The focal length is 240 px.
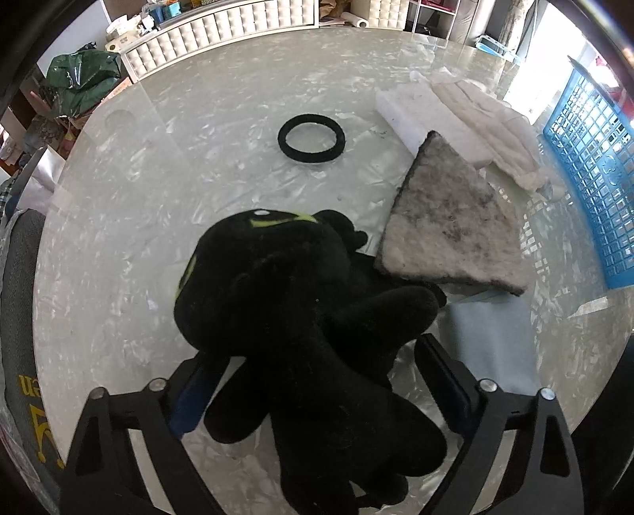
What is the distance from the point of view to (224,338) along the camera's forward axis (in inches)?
3.01

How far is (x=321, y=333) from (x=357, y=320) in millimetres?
13

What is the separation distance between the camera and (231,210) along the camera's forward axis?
0.127 metres

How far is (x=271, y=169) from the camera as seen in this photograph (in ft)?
0.446

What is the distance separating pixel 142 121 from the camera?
165mm

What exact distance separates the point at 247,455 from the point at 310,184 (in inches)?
5.83

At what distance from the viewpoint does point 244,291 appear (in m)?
0.075

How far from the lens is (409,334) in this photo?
0.273 feet

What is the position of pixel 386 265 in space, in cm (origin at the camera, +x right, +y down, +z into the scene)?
(3.3, 0.0, 11.6)

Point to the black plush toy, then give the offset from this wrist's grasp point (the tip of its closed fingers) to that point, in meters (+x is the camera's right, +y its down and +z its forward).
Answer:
[293,301], offset (-0.008, -0.023, -0.052)

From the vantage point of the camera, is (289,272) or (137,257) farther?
(137,257)

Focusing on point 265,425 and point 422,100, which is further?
point 422,100

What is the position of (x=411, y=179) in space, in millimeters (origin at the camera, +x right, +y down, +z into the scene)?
(53, -49, 128)

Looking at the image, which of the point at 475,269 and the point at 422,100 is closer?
the point at 475,269

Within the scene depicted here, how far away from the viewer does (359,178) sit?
0.133 metres

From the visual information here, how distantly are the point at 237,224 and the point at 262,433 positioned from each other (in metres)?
0.097

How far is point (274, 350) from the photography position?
2.98 inches

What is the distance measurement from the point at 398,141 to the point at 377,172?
3.5 centimetres
